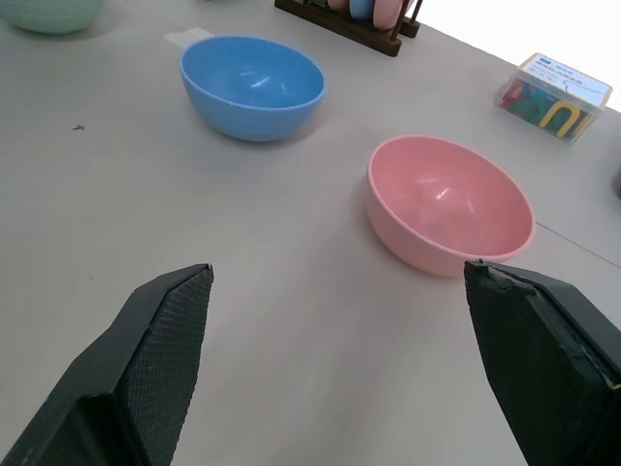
Depth-wise, which is further back, point x=583, y=135 or point x=498, y=316? Answer: Point x=583, y=135.
between point x=354, y=275 and point x=246, y=64 which is further from camera Answer: Point x=246, y=64.
Taking 460 millimeters as the threshold, is point x=207, y=94 beyond it from the camera? Answer: No.
What's the range from the camera to point x=426, y=264? Answer: 267 millimeters.
Distance, point x=498, y=316 to point x=246, y=64? Answer: 364 millimeters.
distance from camera to point x=393, y=440? Answer: 201 millimeters.
